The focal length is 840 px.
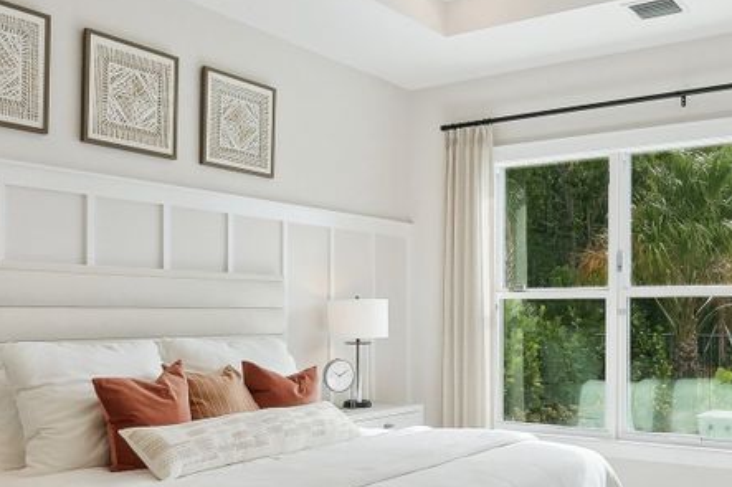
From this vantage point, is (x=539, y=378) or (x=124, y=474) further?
(x=539, y=378)

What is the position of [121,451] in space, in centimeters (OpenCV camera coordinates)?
(-84, 73, 295)

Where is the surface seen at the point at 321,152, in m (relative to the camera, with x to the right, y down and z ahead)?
(-0.26, -0.53, 5.17)

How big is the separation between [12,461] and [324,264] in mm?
2365

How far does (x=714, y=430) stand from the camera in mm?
4590

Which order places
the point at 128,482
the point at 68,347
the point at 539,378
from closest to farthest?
1. the point at 128,482
2. the point at 68,347
3. the point at 539,378

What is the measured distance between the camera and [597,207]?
17.0ft

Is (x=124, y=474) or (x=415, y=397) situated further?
(x=415, y=397)

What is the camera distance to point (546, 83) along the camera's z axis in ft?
17.4

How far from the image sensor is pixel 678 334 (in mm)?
4780

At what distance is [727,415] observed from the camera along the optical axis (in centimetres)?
455

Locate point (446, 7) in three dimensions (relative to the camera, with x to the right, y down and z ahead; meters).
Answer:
(0.46, -1.31, 4.83)

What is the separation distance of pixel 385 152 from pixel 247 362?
2280 millimetres

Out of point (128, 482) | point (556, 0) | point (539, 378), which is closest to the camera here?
point (128, 482)

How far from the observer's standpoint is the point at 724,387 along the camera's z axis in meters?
4.58

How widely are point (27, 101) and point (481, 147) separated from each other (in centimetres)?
278

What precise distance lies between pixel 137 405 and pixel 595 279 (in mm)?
3098

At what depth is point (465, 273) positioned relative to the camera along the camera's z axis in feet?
17.9

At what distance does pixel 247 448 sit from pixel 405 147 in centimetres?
325

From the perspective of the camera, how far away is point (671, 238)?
16.0ft

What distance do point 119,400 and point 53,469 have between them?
31 cm

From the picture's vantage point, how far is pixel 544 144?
17.3 feet

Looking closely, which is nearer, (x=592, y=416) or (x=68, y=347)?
(x=68, y=347)
